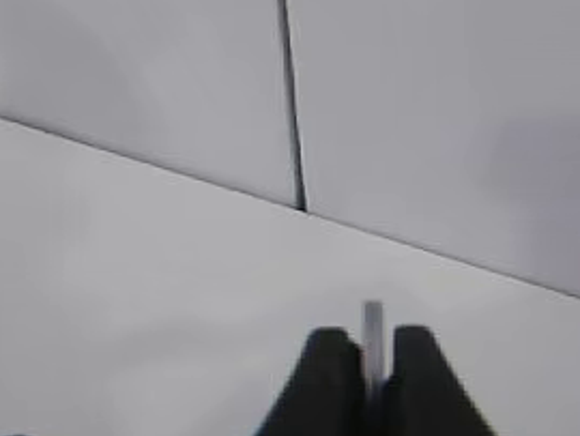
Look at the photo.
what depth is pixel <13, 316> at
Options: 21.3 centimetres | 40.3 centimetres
40.3 centimetres
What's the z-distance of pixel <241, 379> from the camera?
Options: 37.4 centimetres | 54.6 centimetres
37.4 centimetres
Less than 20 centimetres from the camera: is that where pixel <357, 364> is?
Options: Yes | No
Yes
